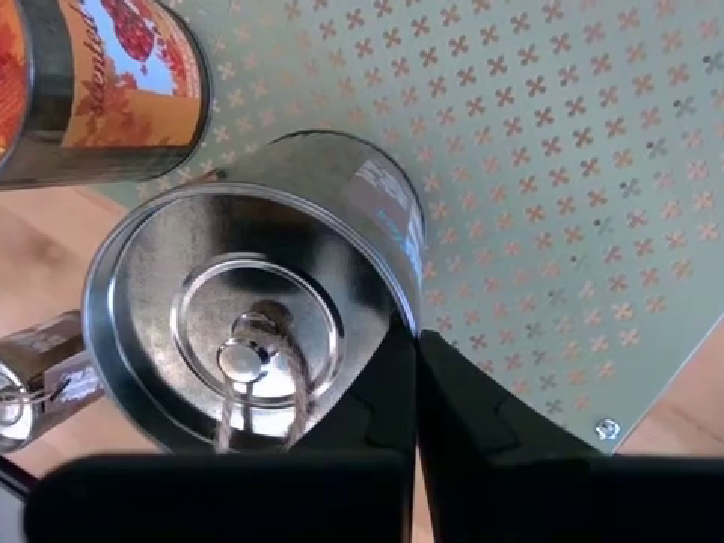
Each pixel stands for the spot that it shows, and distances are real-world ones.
> Distance, the spot at pixel (248, 32) to the spot at pixel (607, 110)?
~14.1 cm.
> How far into the scene is the spot at pixel (248, 32), counting from the camera?
~19.5 cm.
> Tell me which of the spot at pixel (607, 110) and the spot at pixel (227, 430) sits nearer to the lens.
The spot at pixel (227, 430).
> what's the real distance the spot at pixel (144, 314) to the spot at pixel (240, 371)
~3.2 cm.
> distance from camera to the spot at pixel (712, 306)?
~17.8 cm.
> Is the spot at pixel (144, 314) at less than 16 cm from the camera? Write 1 for yes and 0 for no.
1
> What's the depth to the spot at pixel (240, 371)?
~11.5 cm.
